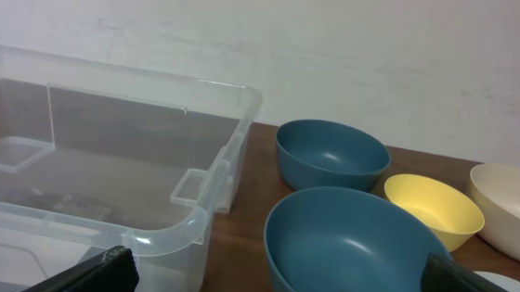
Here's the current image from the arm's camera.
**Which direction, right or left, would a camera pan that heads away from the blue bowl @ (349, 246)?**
left

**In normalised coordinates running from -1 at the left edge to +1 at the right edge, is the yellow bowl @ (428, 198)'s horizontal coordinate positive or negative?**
positive

